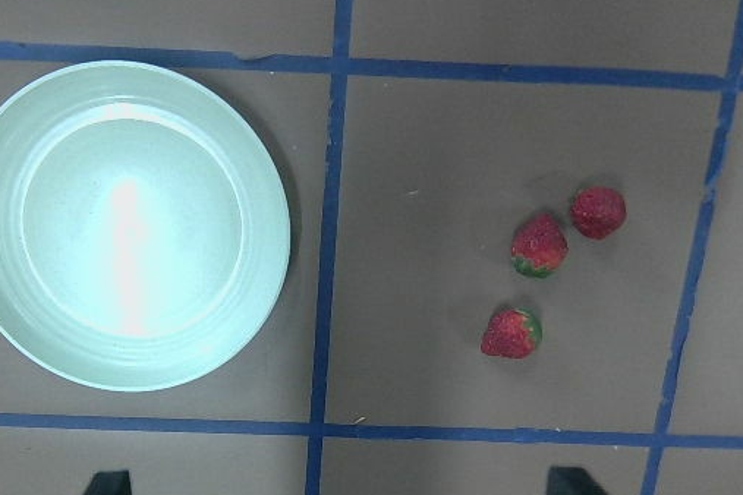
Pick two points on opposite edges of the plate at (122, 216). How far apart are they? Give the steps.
Real span ≈ 19.6 cm
Opposite edges: (123, 62), (123, 390)
Span in the image = 390 − 62 = 328 px
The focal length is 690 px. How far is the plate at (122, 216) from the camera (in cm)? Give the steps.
Depth = focal length × real span / span in the image = 690 × 19.6 / 328 = 41.2 cm
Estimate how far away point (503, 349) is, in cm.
43.2
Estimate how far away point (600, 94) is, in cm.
41.4
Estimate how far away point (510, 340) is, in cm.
42.6
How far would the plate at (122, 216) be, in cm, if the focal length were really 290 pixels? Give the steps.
Depth = focal length × real span / span in the image = 290 × 19.6 / 328 = 17.3 cm
